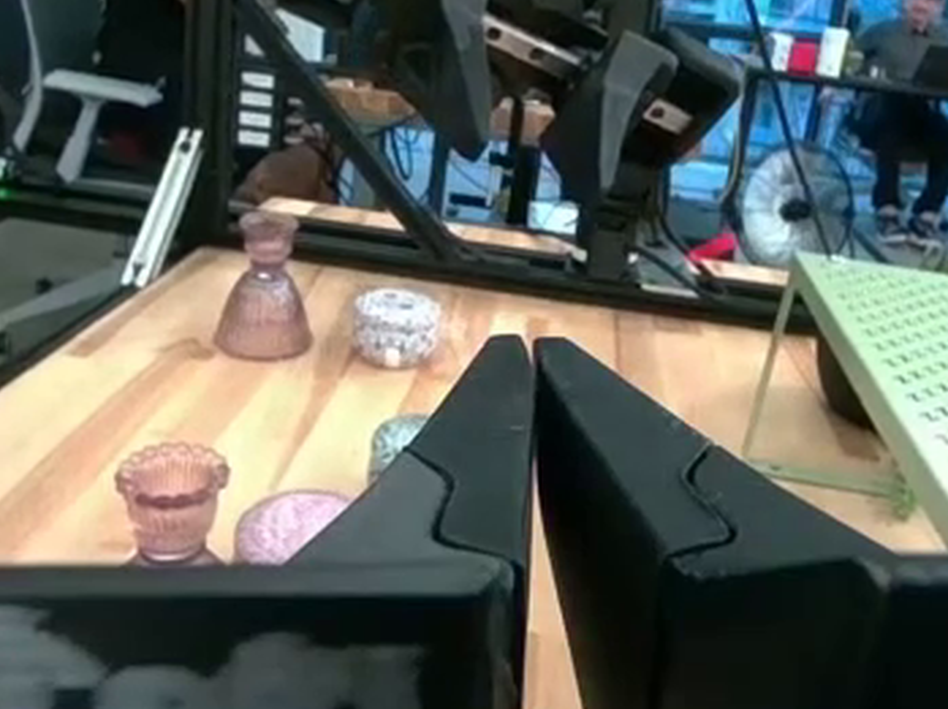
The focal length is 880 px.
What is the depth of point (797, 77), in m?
3.613
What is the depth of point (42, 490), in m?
0.434
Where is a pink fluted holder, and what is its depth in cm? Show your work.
Position in the image: (175, 474)
Edges: (126, 503), (215, 503)
Size in the image = 215 - 126 = 89 px
Physical size ~ 3.1 cm
Depth = focal length * physical size / size in the image = 880 * 3.1 / 89 = 30.7 cm
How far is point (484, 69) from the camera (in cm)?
29.2
